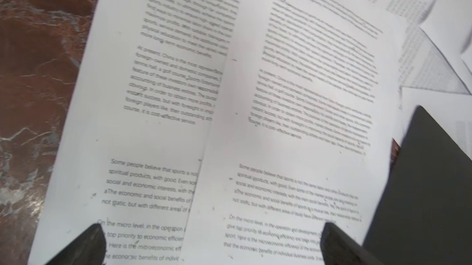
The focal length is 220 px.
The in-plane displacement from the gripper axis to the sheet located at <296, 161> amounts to 8.0 centimetres to the right and 4.2 centimetres down.
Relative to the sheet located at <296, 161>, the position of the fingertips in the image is lower.
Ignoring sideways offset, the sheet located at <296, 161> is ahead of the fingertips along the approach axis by 9.9 centimetres.
